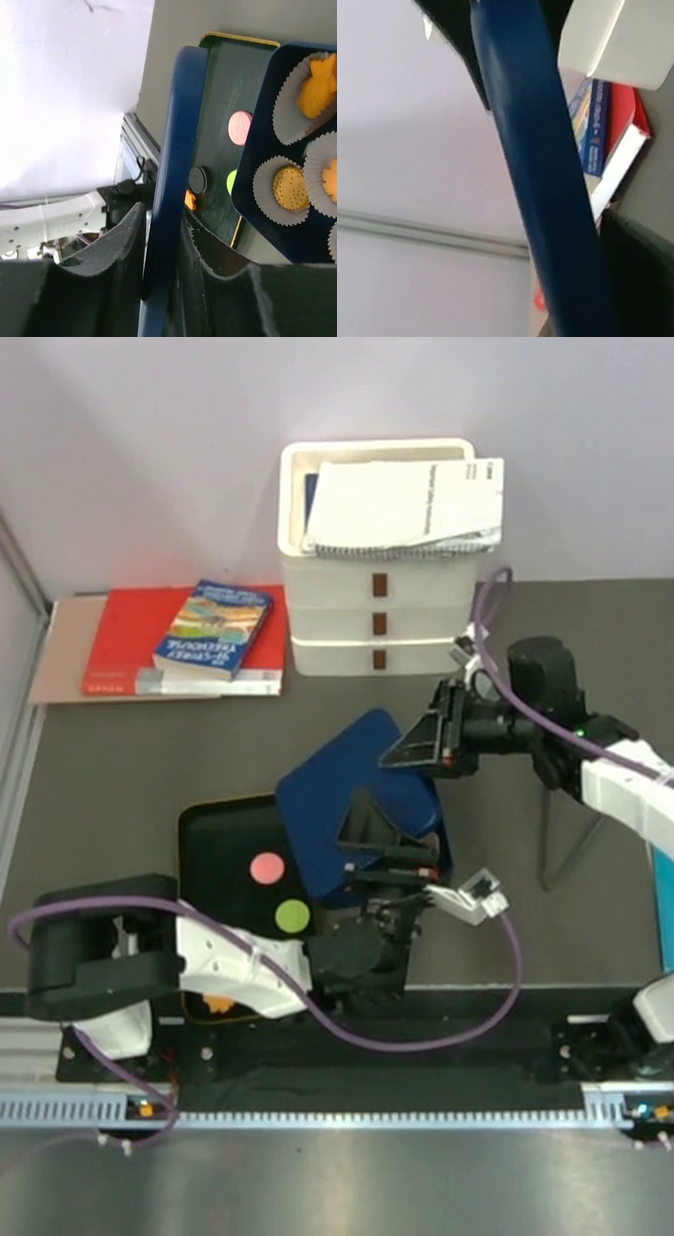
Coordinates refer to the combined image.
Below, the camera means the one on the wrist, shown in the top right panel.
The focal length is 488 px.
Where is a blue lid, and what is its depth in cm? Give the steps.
Position in the image: (536, 184)
Edges: (526, 235), (592, 219)
Span in pixels = √((592 - 526)² + (235 - 219)²) = 68 px
True span ≈ 1.3 cm
Distance = focal length · true span / span in pixels = 488 · 1.3 / 68 = 9.3 cm
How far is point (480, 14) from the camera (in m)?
0.088
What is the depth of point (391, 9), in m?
0.686
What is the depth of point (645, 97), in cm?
54.3
